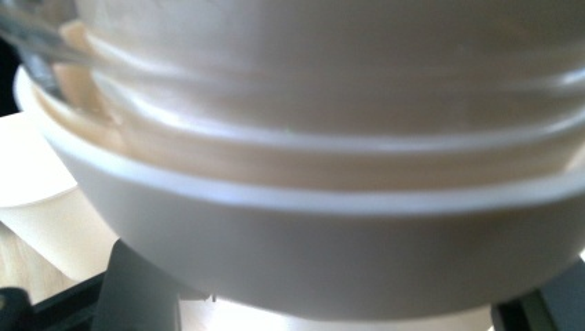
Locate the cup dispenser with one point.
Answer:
[331,138]

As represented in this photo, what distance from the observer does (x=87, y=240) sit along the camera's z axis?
0.193m

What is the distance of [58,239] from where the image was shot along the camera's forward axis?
184 mm

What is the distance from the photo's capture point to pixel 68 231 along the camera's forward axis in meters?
0.184

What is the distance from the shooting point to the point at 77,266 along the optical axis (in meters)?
0.200

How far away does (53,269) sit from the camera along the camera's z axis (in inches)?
8.65
